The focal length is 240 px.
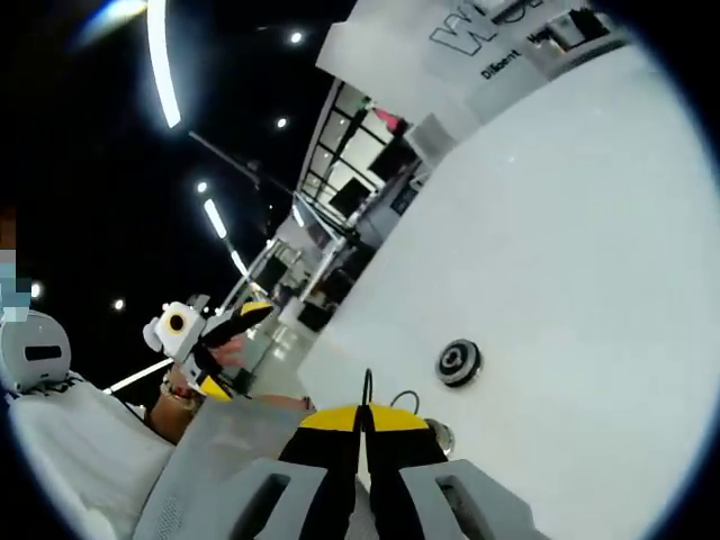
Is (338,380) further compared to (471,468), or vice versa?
(338,380)

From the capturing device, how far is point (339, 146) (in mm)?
3492

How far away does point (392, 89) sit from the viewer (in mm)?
1568

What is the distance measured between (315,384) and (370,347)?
0.17 metres

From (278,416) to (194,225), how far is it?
142.20 inches

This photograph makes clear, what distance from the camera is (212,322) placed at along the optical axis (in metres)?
0.28

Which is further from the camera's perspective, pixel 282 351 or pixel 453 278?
pixel 282 351

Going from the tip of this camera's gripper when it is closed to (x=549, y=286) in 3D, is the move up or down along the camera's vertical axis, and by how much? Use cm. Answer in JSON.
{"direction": "up", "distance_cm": 6.1}

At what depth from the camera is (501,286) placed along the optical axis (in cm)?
21.9

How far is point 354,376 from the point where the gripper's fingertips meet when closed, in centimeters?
23.6

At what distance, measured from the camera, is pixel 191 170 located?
2073mm

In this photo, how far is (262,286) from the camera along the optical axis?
3.81m

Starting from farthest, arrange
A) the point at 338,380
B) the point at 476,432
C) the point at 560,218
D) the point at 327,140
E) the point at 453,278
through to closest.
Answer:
1. the point at 327,140
2. the point at 338,380
3. the point at 453,278
4. the point at 560,218
5. the point at 476,432

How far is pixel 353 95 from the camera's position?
8.158 ft

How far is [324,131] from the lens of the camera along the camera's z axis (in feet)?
10.83

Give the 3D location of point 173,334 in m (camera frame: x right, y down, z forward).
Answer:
(-0.249, 0.065, 0.235)

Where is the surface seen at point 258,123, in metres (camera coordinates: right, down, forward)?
(-1.397, -2.159, 2.394)

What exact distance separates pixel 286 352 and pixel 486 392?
4.55m

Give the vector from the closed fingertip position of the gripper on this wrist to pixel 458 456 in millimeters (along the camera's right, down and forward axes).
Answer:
(66, 65, 7)

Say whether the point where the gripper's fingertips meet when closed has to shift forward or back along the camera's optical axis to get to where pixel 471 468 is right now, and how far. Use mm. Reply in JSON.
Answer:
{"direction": "back", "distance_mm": 79}

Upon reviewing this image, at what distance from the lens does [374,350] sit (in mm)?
359

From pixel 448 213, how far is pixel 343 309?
371mm

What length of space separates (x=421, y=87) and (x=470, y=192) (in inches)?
66.52

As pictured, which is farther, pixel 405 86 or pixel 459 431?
pixel 405 86

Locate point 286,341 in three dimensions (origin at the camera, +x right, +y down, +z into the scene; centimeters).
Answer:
(-149.7, 109.0, 437.4)

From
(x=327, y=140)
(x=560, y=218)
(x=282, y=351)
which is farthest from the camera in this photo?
(x=282, y=351)

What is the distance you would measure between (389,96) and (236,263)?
4.12 m
